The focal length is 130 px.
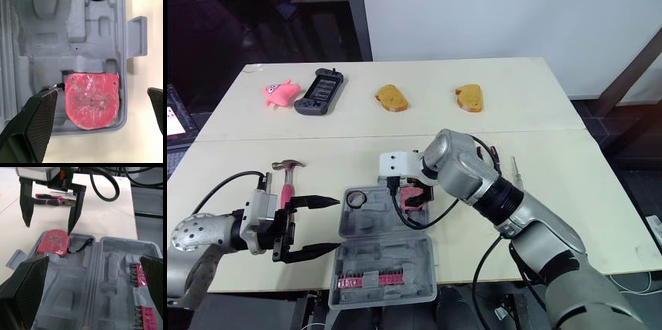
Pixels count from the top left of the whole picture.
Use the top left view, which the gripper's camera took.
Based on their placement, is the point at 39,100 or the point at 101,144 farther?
the point at 101,144

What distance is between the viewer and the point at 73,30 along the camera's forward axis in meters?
0.140

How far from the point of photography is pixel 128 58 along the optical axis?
15.2cm

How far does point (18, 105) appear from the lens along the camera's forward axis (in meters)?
0.137

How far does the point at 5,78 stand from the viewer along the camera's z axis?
134 millimetres

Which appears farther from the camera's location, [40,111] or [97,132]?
[97,132]

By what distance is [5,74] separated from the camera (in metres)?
0.134

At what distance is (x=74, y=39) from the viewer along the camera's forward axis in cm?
14.1

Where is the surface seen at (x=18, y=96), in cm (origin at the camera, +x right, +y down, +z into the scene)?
(-6.3, 1.5, 13.7)

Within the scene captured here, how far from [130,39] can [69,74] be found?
0.239ft

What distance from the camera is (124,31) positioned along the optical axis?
0.136m

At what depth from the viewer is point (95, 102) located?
128mm

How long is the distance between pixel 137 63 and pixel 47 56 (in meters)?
0.102

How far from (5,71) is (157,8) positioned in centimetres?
18.4

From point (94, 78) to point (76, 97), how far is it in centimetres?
2.6

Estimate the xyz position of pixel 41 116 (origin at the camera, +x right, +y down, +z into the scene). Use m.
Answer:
(-0.021, 0.018, 0.071)
